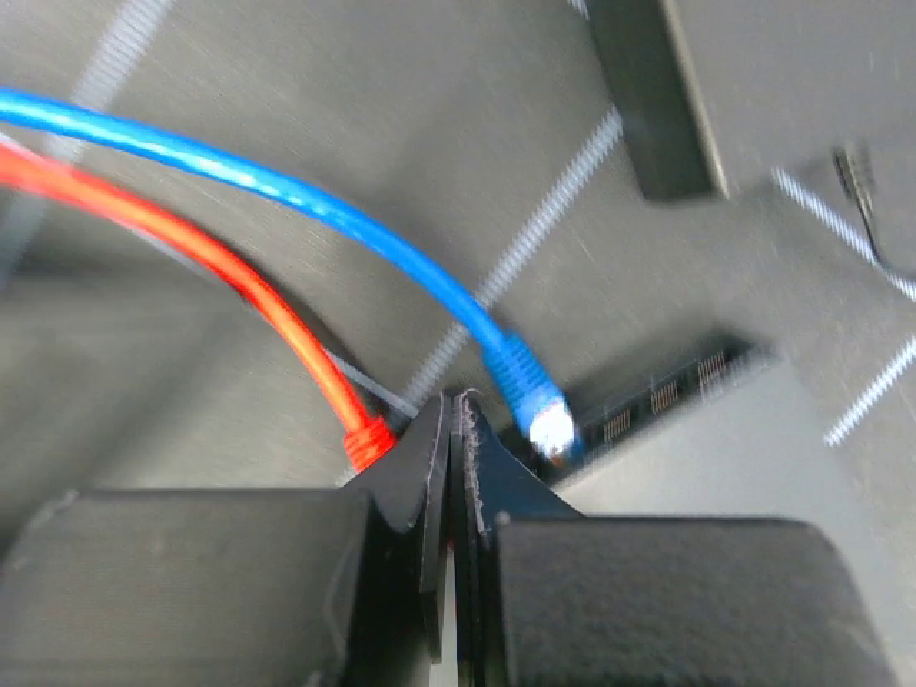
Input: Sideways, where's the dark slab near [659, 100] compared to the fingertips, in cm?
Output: It's 4.4 cm to the right.
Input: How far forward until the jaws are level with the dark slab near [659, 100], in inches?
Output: Estimated 1.2 in.
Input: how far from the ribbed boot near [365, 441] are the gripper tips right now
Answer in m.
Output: It's 0.023 m.
